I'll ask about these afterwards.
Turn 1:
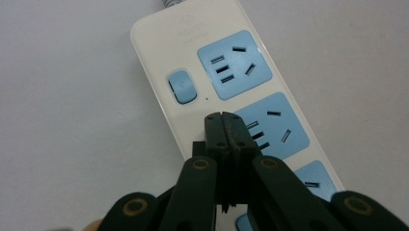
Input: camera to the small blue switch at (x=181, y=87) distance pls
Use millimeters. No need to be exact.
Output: 116 mm.
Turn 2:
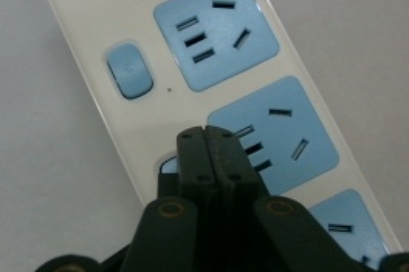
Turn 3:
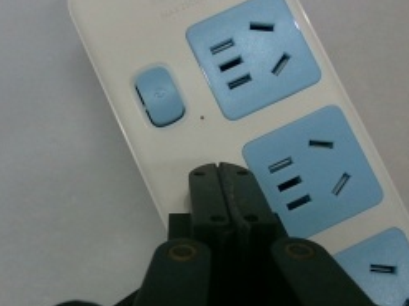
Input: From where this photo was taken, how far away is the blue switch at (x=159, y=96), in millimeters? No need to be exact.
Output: 114 mm.
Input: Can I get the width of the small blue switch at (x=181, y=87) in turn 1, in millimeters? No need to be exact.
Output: 12 mm.
